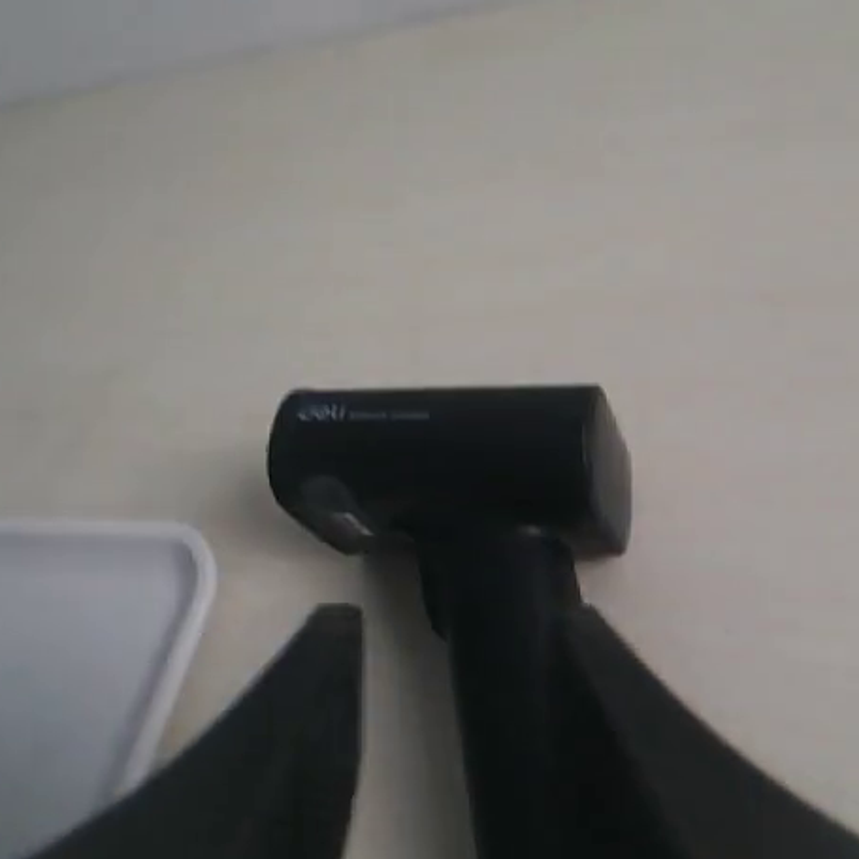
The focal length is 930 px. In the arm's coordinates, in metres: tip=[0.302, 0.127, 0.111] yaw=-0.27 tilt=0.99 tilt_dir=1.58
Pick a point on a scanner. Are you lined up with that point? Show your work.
Scanner: pixel (454, 453)
Spot straight below the gripper: (672, 851)
Error right in the picture ≈ -0.035 m
Error up in the picture ≈ 0.090 m
Picture right, in the arm's axes = (cos(yaw), sin(yaw)) = (cos(-0.27), sin(-0.27)) = (0.964, -0.267)
Picture up, in the arm's axes = (-sin(yaw), cos(yaw)) = (0.267, 0.964)
Move = error right × picture right + error up × picture up = -0.035 × (0.964, -0.267) + 0.090 × (0.267, 0.964) = (-0.010, 0.096) m
New position = tip + move = (0.302, 0.127) + (-0.010, 0.096) = (0.292, 0.223) m
Length of the move = √((-0.010)² + 0.096²) = 0.097 m
Lined up (within 0.02 m)? 0.097 ≥ 0.02, so no
